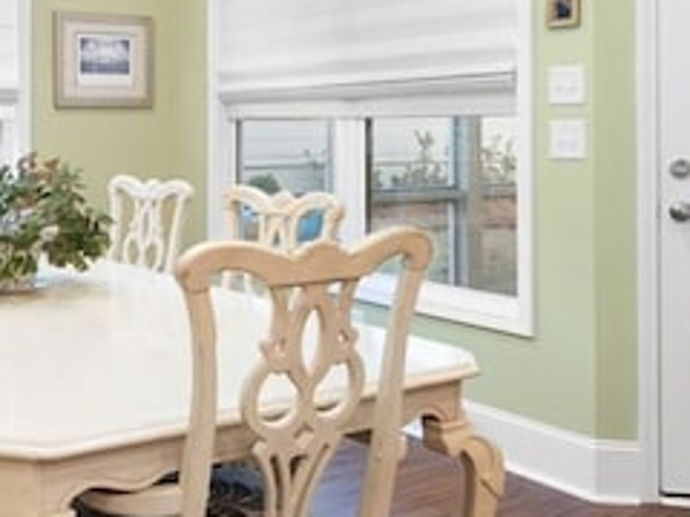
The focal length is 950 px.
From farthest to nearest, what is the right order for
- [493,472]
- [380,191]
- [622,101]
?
[380,191], [622,101], [493,472]

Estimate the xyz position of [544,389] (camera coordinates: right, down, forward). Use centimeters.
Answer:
(65, 43, 357)

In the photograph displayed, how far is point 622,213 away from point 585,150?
0.77ft

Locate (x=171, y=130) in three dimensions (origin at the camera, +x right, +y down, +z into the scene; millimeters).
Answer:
(-941, -691, 5040)

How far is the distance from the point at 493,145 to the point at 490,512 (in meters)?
2.04

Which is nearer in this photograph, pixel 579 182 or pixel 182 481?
pixel 182 481

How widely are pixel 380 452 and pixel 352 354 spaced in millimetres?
209

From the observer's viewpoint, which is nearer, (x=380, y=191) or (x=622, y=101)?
(x=622, y=101)

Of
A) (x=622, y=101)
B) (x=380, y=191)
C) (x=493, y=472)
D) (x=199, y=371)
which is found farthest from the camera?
(x=380, y=191)

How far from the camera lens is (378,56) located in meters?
4.00

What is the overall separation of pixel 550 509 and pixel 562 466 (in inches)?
9.2

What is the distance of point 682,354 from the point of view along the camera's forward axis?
3437 mm

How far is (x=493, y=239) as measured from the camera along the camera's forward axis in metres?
3.87

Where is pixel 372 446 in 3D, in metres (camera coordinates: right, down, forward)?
(0.03, 0.31, 1.72)

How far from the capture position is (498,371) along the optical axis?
372cm

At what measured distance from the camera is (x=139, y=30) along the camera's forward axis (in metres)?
4.82

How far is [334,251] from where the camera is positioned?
1519 mm

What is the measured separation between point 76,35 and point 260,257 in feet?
11.6

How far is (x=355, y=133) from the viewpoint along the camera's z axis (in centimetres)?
431

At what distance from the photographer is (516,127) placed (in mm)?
3639

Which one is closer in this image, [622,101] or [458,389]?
[458,389]

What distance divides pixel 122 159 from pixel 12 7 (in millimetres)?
982

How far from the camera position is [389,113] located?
4.08 meters
